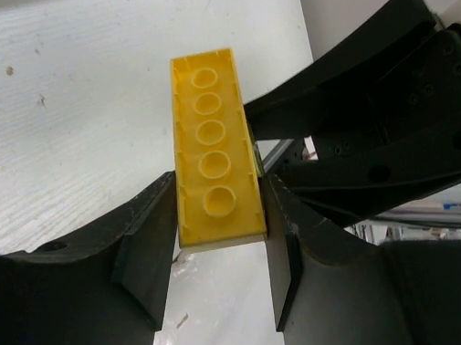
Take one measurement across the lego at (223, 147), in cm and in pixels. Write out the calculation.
Real span ≈ 3.1 cm
Edge pixels: (175, 156), (251, 143)
Apparent span = √((251 − 175)² + (156 − 143)²) = 77 px
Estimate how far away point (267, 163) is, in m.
0.510
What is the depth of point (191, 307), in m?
0.356
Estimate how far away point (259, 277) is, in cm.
47.3
